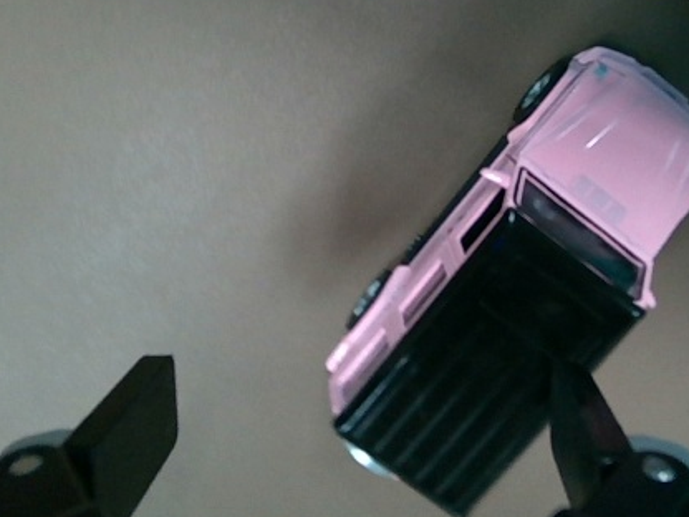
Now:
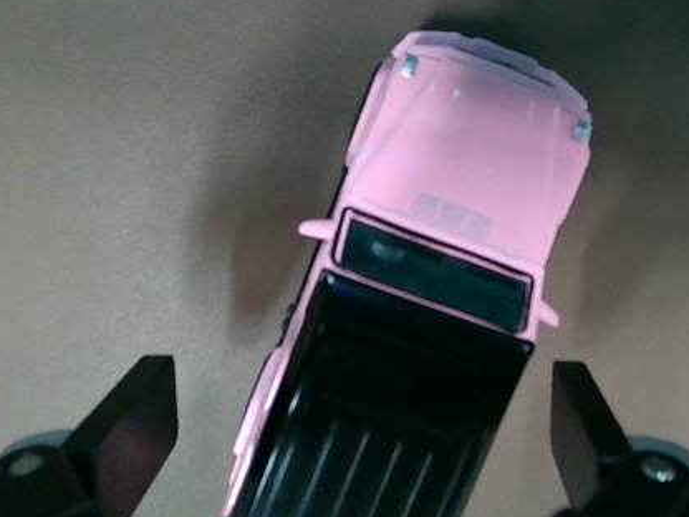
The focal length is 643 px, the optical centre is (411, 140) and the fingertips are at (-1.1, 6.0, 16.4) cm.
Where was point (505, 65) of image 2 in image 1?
[669, 95]
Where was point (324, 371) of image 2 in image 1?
[487, 284]
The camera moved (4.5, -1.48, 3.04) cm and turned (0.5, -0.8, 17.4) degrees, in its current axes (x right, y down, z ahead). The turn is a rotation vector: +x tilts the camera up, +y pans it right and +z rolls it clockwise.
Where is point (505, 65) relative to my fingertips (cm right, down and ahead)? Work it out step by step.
Match in image 1: (669, 95)
Lens distortion: small
Corrected for the turn = (669, 95) rotated by (-0.5, 0.8, -17.4) degrees = (654, 24)
Disparity in x = 654 - 505 = 149 px
Pixels from centre = 654 - 411 = 243 px
Depth = (focal length * move right - pixels from centre * move ahead) / disparity = (643 * 4.5 - 243 * 3.04) / 149 = (2893.5 - 738.72) / 149 = 2154.78 / 149 = 14.5 cm
Right of the camera = (x - centre x) * depth / focal length = (505 - 411) * 14.5 / 643 = 2.1 cm
Down from the camera = (y - centre y) * depth / focal length = (65 - 140) * 14.5 / 643 = -1.7 cm
Offset = (right, down, depth) - fingertips = (2.1, -1.7, 14.5) - (-1.1, 6.0, 16.4) = (3.2, -7.7, -1.9) cm
Is that point where the fingertips would close? no
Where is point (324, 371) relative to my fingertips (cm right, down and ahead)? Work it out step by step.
Match in image 1: (487, 284)
Lens distortion: small
Corrected for the turn = (487, 284) rotated by (-0.5, 0.8, -17.4) degrees = (537, 259)
Disparity in x = 537 - 324 = 213 px
Pixels from centre = 537 - 411 = 126 px
Depth = (focal length * move right - pixels from centre * move ahead) / disparity = (643 * 4.5 - 126 * 3.04) / 213 = (2893.5 - 383.04) / 213 = 2510.46 / 213 = 11.8 cm
Right of the camera = (x - centre x) * depth / focal length = (324 - 411) * 11.8 / 643 = -1.6 cm
Down from the camera = (y - centre y) * depth / focal length = (371 - 140) * 11.8 / 643 = 4.2 cm
Offset = (right, down, depth) - fingertips = (-1.6, 4.2, 11.8) - (-1.1, 6.0, 16.4) = (-0.5, -1.8, -4.6) cm
Is that point where the fingertips would close? no
